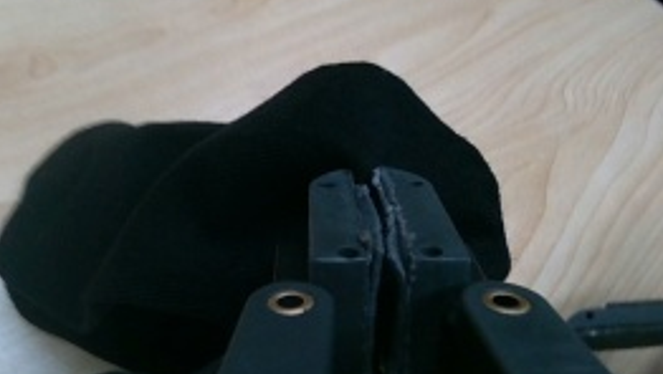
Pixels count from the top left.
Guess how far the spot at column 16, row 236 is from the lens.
175 mm

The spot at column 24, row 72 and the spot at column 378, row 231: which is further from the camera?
The spot at column 24, row 72

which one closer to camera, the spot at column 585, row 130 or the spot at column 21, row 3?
The spot at column 21, row 3

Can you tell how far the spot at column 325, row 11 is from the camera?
301 mm

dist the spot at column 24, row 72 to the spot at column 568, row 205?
256 mm

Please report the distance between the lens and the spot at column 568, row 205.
274 mm

